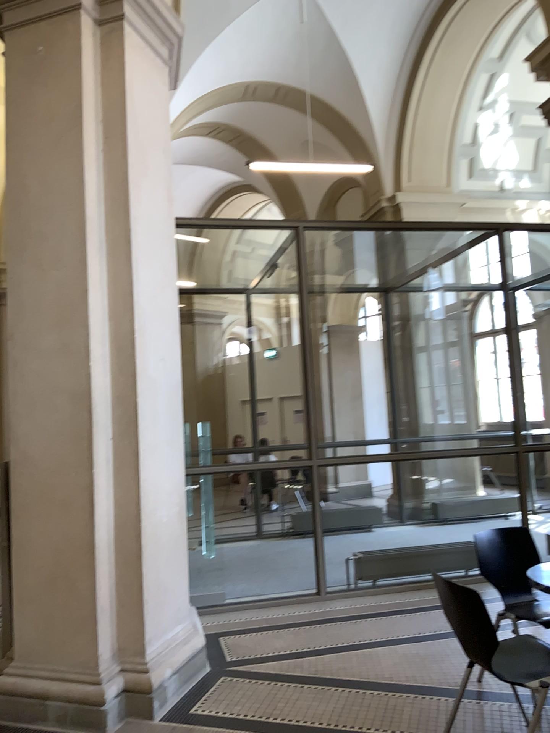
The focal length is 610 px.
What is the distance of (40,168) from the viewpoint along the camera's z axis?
3529 mm

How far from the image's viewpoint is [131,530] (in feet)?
11.4

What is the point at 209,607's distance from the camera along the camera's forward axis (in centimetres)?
477

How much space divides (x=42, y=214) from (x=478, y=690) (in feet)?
11.7

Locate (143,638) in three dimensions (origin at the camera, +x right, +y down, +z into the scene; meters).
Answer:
(-0.73, 1.50, 3.34)

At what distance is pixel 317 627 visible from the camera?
4.31m

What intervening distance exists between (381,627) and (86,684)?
2046 mm

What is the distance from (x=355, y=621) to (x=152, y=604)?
1665 millimetres

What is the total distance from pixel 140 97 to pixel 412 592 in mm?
4162

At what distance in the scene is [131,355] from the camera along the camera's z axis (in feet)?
11.8

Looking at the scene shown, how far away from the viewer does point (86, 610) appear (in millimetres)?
3252

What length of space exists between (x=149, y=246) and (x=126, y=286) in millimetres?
343

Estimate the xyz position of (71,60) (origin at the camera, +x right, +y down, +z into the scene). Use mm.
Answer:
(-1193, -1776, 3570)

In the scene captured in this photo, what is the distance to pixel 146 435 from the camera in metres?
3.61

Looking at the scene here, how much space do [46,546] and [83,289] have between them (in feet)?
4.68

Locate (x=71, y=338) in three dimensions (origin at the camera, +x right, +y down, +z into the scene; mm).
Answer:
(-1130, -147, 3381)

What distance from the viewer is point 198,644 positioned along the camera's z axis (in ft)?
12.4

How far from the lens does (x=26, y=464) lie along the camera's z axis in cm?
345
